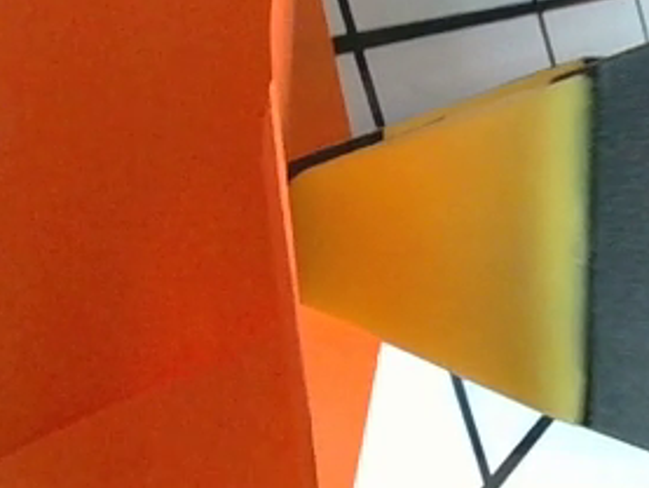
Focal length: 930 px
How far is the surface at x=397, y=26 from me, looking through this camera in inches? Reply in plain English.
Answer:
The surface at x=397, y=26 sits about 8.0 inches away.
The surface at x=139, y=346 farther than the surface at x=486, y=198 by in inches? Reply in plain English.
Answer:
by 1.4 inches
How far is the surface at x=144, y=327 from where the picture was taken in inches? Reply in plain English.
Answer:
Approximately 5.1 inches.
